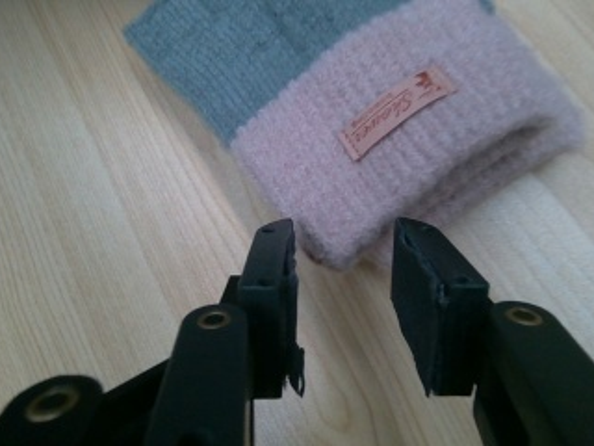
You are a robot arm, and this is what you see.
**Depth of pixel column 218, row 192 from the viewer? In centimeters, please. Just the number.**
14.7

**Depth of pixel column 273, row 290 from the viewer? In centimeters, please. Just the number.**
7.1

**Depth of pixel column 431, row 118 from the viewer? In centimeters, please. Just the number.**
11.7

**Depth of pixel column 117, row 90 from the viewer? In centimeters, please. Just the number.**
16.1

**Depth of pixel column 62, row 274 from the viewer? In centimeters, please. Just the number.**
15.1

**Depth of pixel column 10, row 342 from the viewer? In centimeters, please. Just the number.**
14.9

